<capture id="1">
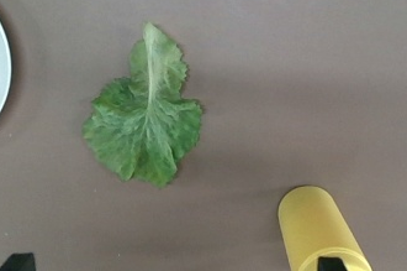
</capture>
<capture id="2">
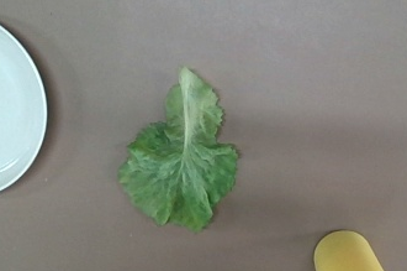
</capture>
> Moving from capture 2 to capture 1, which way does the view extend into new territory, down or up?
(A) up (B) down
B
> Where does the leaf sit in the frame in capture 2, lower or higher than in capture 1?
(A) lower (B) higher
A
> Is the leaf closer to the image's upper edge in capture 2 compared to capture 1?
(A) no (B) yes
A
